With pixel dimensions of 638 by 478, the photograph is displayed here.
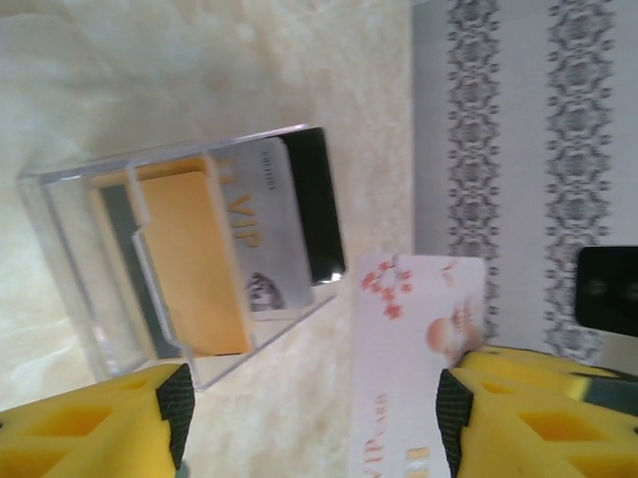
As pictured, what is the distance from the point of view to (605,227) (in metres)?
0.506

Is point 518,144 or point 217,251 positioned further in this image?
point 518,144

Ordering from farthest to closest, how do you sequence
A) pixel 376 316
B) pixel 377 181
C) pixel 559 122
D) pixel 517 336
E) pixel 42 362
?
pixel 517 336, pixel 559 122, pixel 377 181, pixel 42 362, pixel 376 316

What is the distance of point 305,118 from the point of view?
0.325 m

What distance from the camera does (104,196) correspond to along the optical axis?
0.180 m

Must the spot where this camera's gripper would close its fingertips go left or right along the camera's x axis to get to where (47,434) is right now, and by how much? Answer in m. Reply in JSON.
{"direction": "left", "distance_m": 0.045}

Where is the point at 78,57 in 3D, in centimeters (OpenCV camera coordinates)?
(-10.2, -8.1, 16.9)

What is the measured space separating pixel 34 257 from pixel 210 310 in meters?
0.074

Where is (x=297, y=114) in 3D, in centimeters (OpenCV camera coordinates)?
(-1.2, -10.3, 31.5)

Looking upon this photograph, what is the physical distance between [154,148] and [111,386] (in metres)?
0.153

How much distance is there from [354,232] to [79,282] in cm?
27.9

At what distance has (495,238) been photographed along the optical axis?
574 millimetres

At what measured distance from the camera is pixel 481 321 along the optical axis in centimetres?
14.8

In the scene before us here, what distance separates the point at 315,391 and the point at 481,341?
0.739ft

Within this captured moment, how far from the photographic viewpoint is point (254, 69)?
10.58 inches

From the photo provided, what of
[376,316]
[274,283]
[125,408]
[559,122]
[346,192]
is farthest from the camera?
[559,122]

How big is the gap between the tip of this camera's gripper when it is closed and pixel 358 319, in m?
0.044

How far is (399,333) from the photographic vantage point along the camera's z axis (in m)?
0.138

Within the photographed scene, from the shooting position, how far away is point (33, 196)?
0.155 meters

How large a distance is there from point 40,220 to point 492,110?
58.5cm

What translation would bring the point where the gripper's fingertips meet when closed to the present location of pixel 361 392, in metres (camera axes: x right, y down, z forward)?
(0.016, 0.018, 0.043)

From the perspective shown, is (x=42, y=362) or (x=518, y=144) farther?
(x=518, y=144)

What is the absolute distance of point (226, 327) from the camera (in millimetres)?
181

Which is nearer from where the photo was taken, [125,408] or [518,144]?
[125,408]

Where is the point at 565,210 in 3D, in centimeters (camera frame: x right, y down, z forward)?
(34.4, -4.3, 52.8)

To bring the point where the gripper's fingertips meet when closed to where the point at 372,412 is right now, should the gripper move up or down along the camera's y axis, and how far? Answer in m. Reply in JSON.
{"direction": "down", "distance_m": 0.026}

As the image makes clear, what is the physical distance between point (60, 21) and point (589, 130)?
58.7cm
